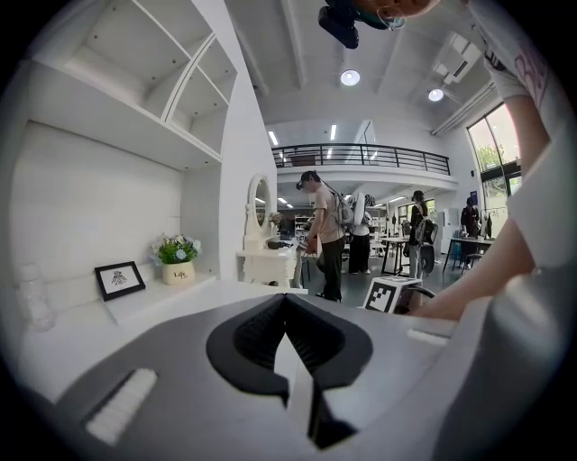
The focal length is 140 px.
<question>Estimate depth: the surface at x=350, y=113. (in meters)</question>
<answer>3.919m</answer>
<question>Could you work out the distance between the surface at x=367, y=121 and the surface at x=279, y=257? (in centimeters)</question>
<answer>637.3cm</answer>
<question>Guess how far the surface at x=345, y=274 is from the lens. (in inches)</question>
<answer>112.9in</answer>
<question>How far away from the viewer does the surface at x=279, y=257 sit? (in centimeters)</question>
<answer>105.0cm</answer>
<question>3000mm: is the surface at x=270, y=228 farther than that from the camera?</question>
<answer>no</answer>
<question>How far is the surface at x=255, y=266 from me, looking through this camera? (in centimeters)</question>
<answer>109.4cm</answer>
